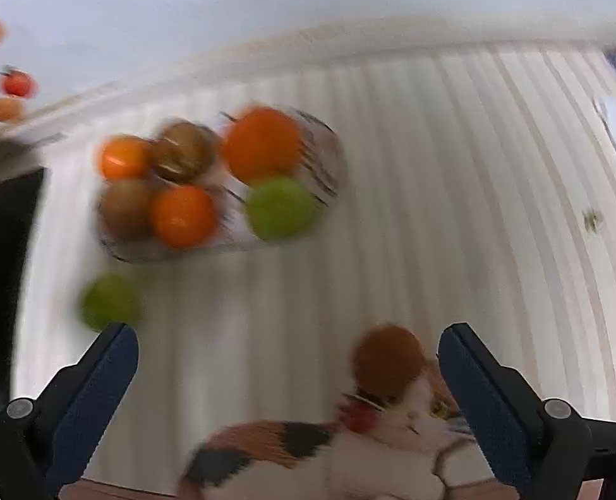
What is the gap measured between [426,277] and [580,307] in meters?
0.162

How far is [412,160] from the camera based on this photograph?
38.7cm

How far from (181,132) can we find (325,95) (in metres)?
0.179

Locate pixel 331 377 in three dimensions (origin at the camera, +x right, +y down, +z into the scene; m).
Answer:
(0.021, 0.109, 0.321)

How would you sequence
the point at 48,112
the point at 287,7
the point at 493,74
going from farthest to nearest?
the point at 48,112
the point at 493,74
the point at 287,7

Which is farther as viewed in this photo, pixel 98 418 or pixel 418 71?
pixel 418 71

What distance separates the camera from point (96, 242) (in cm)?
40.8

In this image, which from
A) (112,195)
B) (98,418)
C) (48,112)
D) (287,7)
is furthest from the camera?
(48,112)

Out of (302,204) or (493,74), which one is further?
(493,74)

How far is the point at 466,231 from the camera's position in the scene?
13.85 inches

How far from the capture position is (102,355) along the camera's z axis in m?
0.086

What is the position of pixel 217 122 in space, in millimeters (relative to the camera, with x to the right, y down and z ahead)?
(-109, -154, 446)

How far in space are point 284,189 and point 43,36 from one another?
0.366 metres

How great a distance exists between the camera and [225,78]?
455 mm

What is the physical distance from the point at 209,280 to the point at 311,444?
0.592ft

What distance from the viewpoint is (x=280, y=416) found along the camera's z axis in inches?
12.36

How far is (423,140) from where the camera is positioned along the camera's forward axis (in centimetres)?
39.5

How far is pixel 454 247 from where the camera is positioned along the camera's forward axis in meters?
0.348

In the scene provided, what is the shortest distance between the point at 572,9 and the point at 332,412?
581 mm

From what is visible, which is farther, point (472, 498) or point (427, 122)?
point (427, 122)

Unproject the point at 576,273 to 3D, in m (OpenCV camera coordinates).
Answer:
(0.263, 0.029, 0.316)

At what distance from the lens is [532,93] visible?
0.399 metres

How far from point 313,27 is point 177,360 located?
0.397 metres
